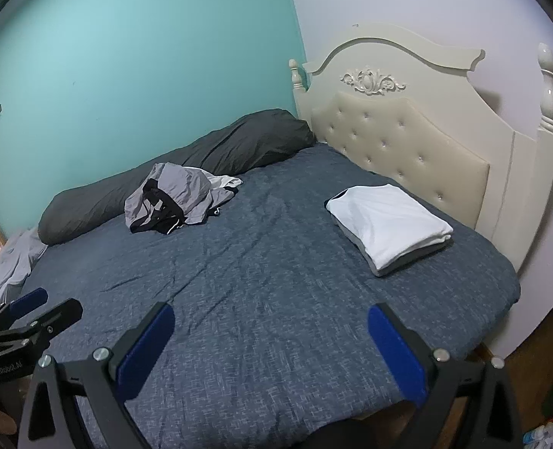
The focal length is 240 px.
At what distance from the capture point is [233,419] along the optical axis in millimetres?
298

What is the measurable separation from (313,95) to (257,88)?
36.9cm

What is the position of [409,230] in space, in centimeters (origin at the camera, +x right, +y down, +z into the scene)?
(31.3, 1.0, 48.8)

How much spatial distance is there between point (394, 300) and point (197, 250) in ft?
2.026

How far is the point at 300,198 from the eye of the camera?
923 mm

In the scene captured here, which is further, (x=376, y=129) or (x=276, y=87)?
(x=276, y=87)

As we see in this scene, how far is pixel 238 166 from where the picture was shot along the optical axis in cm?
120.7

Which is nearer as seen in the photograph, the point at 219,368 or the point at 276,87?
the point at 219,368

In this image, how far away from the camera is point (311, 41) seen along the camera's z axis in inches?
42.88

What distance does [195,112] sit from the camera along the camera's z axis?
49.89 inches

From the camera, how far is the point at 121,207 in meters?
1.077

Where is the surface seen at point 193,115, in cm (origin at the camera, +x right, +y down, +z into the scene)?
(-50.9, -68.3, 127.1)

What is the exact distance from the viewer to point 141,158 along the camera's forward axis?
1274 mm

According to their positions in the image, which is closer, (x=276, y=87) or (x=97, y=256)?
(x=97, y=256)

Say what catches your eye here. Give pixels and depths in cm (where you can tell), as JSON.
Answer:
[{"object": "cream tufted headboard", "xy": [406, 136], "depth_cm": 67.8}, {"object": "pale grey cloth", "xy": [6, 270]}, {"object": "blue bedcover", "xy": [258, 289], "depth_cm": 57.6}, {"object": "long dark grey pillow", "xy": [212, 153], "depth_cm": 118.0}]

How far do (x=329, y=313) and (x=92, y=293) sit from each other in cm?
80.9

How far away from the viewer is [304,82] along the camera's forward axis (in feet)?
4.375

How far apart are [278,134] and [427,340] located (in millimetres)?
1135
